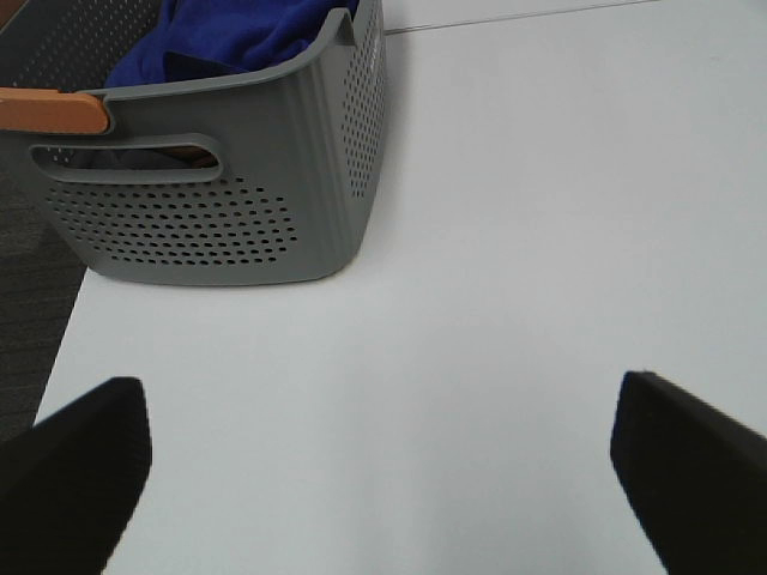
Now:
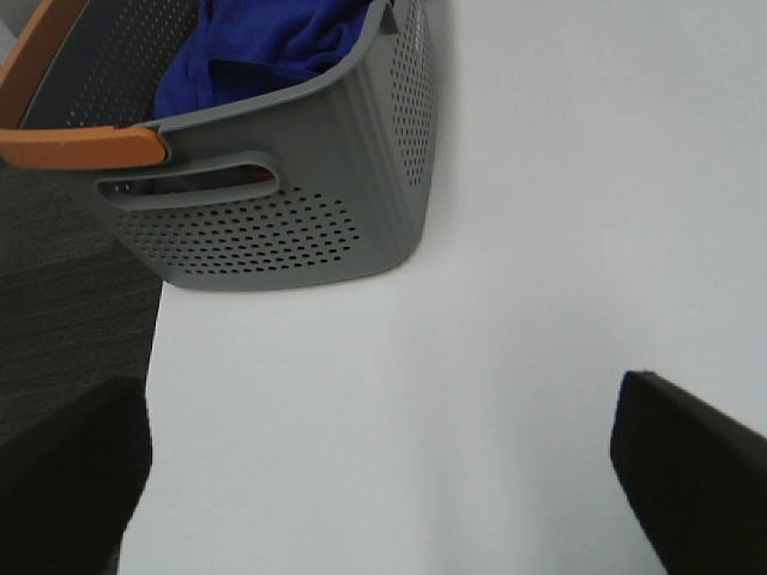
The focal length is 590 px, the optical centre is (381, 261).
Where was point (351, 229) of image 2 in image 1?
[290, 229]
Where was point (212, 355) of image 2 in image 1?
[129, 347]
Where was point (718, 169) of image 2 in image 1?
[637, 215]
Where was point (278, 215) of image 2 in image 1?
[217, 205]
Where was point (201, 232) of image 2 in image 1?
[135, 216]
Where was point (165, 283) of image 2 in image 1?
[89, 270]
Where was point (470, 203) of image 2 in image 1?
[408, 222]
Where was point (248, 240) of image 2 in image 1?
[183, 229]
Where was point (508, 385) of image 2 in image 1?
[428, 396]
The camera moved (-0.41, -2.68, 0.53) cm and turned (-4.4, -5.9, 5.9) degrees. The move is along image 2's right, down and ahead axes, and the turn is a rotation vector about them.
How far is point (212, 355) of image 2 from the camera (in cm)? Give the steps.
In image 1: (129, 347)
Lens distortion: small
Corrected for the turn = (129, 347) rotated by (4.4, 5.9, -5.9) degrees = (207, 320)
Shift in y = 320 - 355 = -35 px
Pixels from centre = 320 - 261 = 59 px
Depth = (focal length * move down - pixels from centre * move ahead) / shift = (590 * (-2.68) - 59 * 0.53) / (-35) = (-1581.2 - 31.27) / (-35) = -1612.47 / (-35) = 46.1 cm
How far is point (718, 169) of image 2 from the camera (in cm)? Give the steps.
In image 1: (637, 215)
Lens distortion: small
Corrected for the turn = (637, 215) rotated by (4.4, 5.9, -5.9) degrees = (707, 134)
Shift in y = 134 - 169 = -35 px
Pixels from centre = 134 - 261 = -127 px
Depth = (focal length * move down - pixels from centre * move ahead) / shift = (590 * (-2.68) - (-127) * 0.53) / (-35) = (-1581.2 - (-67.31)) / (-35) = -1513.89 / (-35) = 43.3 cm
